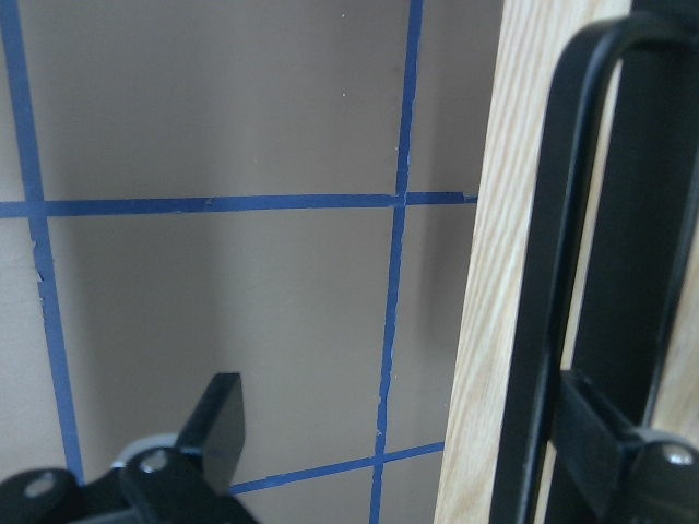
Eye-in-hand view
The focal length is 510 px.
What is the distance between the camera and the spot at pixel (557,437)?
Answer: Approximately 14.0 cm.
Give me the range from the camera to the panel at pixel (492,329).
Answer: Its depth is about 20.4 cm.
I'm trying to tell which is farther from the camera, the handle at pixel (553,273) or the spot at pixel (140,120).
Answer: I think the spot at pixel (140,120).
what is distance of the spot at pixel (680,39) to the camera
Answer: Looks like 11.6 cm.
Compared to the spot at pixel (650,477), how much farther from the lens is the spot at pixel (400,274)?
Answer: Around 31.0 cm, I think.
Of the spot at pixel (90,500) and the spot at pixel (138,418), which sits deeper in the scene?
Answer: The spot at pixel (138,418) sits farther back.
How far is the panel at pixel (492,329) located from the handle at pixel (553,273)?
Answer: About 8.4 cm.
